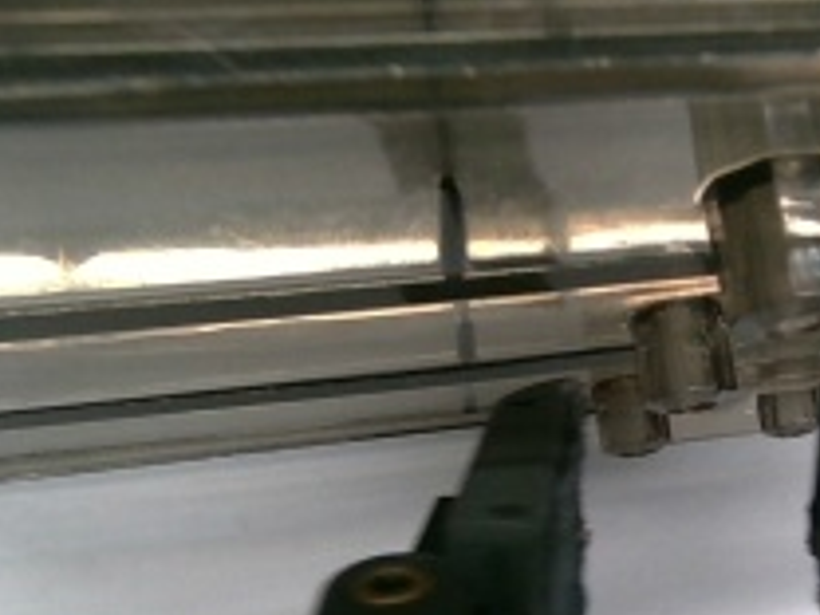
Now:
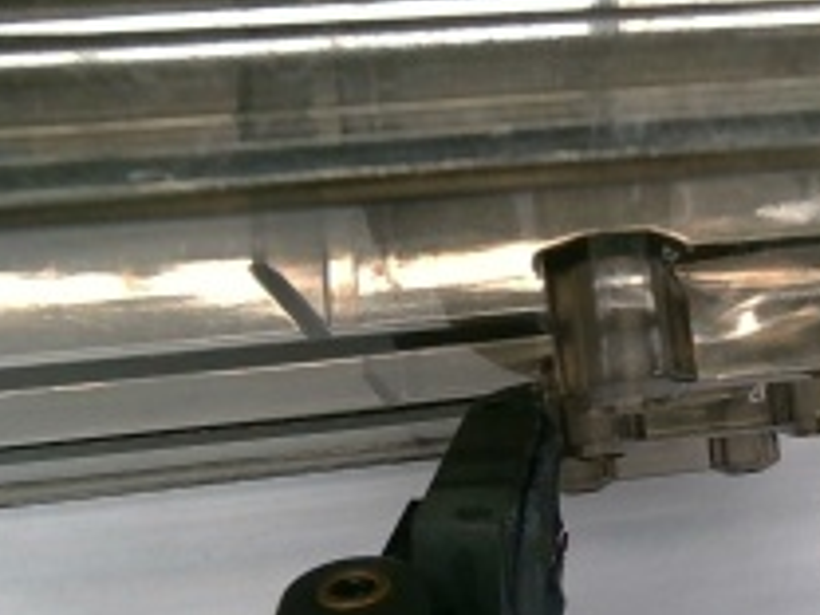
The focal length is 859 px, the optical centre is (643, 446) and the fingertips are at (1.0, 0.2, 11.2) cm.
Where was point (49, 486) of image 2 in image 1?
[80, 455]
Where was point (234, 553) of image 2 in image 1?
[272, 525]
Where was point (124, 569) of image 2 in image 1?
[158, 542]
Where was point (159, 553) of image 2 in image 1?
[195, 525]
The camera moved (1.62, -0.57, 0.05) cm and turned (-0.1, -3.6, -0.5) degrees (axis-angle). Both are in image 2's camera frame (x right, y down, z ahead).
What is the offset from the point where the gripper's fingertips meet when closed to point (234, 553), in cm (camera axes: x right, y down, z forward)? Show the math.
Same point in image 1: (272, 525)
Lens distortion: small
Without the rotation = (272, 525) rotated by (0.1, 3.6, 0.5) degrees = (334, 519)
Shift in x = 334 - 234 = 100 px
Pixels from centre = 334 - 643 = -309 px
Depth = (focal length × move right - pixels from centre × move ahead) / shift = (859 × 1.62 - (-309) × 0.05) / 100 = (1391.58 - (-15.45)) / 100 = 1407.03 / 100 = 14.1 cm
Right of the camera = (x - centre x) × depth / focal length = (234 - 643) × 14.1 / 859 = -6.7 cm
Down from the camera = (y - centre y) × depth / focal length = (553 - 446) × 14.1 / 859 = 1.8 cm
From the fingertips = (right, down, depth) - fingertips = (-6.7, 1.8, 14.1) - (1.0, 0.2, 11.2) = (-7.7, 1.6, 2.9) cm
Between the fingers? no
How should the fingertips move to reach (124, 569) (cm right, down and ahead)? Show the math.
Same point in image 1: (158, 542)
Lens distortion: small
Without the rotation = (158, 542) rotated by (0.1, 3.6, 0.5) degrees = (226, 534)
Shift in x = 226 - 124 = 102 px
Pixels from centre = 226 - 643 = -417 px
Depth = (focal length × move right - pixels from centre × move ahead) / shift = (859 × 1.62 - (-417) × 0.05) / 102 = (1391.58 - (-20.85)) / 102 = 1412.43 / 102 = 13.8 cm
Right of the camera = (x - centre x) × depth / focal length = (124 - 643) × 13.8 / 859 = -8.3 cm
Down from the camera = (y - centre y) × depth / focal length = (569 - 446) × 13.8 / 859 = 2.0 cm
From the fingertips = (right, down, depth) - fingertips = (-8.3, 2.0, 13.8) - (1.0, 0.2, 11.2) = (-9.3, 1.8, 2.6) cm
Between the fingers? no
